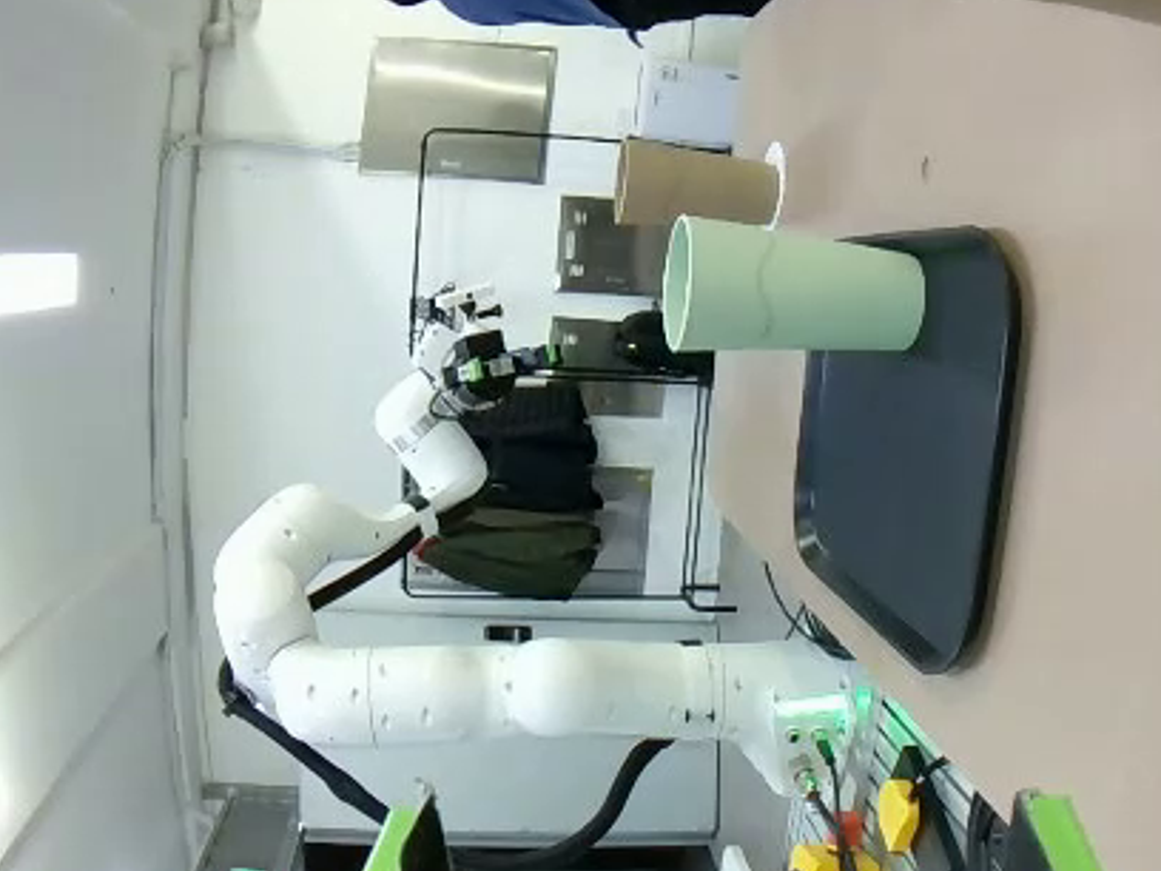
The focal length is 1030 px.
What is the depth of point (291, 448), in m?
3.916
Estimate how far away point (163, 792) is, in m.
3.635
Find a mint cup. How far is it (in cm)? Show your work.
Location: (744, 288)
Edge pixels: (664, 284), (923, 284)
Apparent span = 923 - 664 = 259 px
Real span ≈ 16.7 cm
Distance = focal length · real span / apparent span = 1030 · 16.7 / 259 = 66.4 cm
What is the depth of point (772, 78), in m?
1.014
